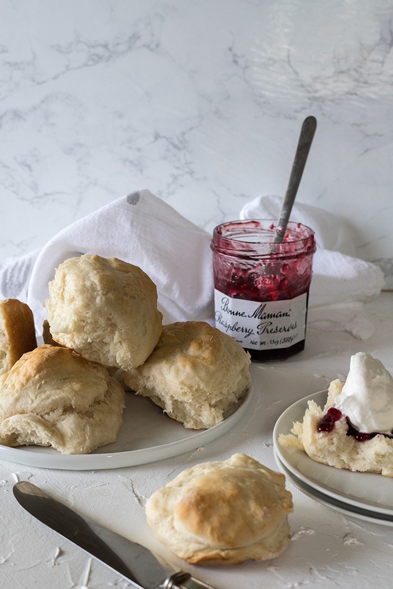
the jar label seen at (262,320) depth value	28 inches.
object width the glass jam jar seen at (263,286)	3 inches.
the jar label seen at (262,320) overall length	3 inches.
